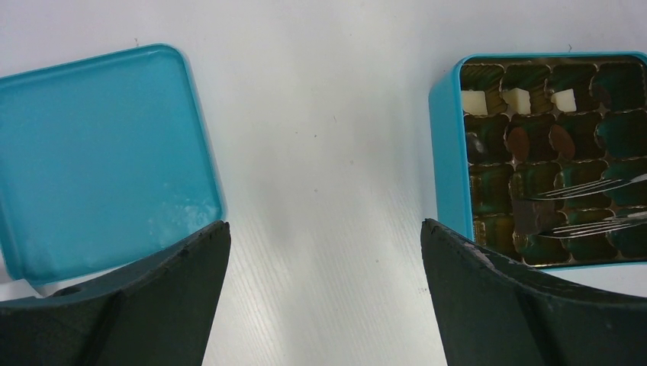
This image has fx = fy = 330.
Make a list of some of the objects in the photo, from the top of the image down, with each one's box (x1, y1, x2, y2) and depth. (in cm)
1. blue plastic tray: [0, 45, 224, 285]; 29.8 cm
2. blue plastic tray: [429, 52, 647, 240]; 28.2 cm
3. white cube: [502, 88, 531, 114]; 30.3 cm
4. white cube: [551, 89, 577, 112]; 29.7 cm
5. white cube: [461, 91, 488, 115]; 30.3 cm
6. brown oval chocolate: [549, 124, 575, 160]; 29.9 cm
7. brown oval chocolate: [506, 127, 530, 162]; 30.1 cm
8. metal fork: [526, 173, 647, 201]; 29.5 cm
9. metal fork: [538, 211, 647, 239]; 28.6 cm

